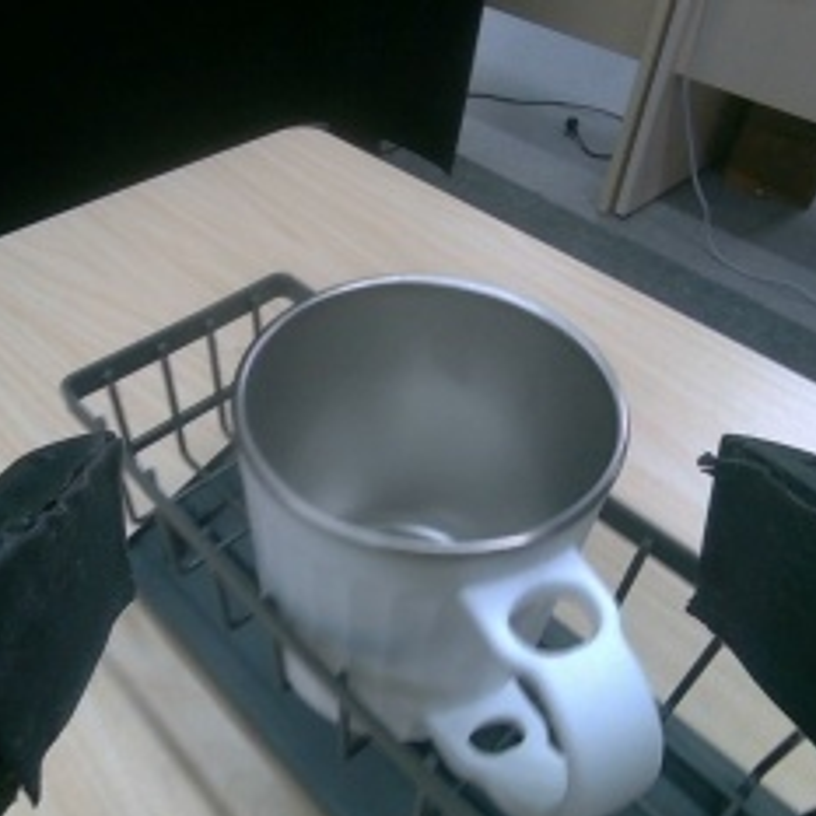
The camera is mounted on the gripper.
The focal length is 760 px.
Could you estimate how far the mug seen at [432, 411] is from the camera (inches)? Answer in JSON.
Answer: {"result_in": 8.8}
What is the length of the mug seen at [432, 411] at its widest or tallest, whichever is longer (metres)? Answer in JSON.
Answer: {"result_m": 0.125}
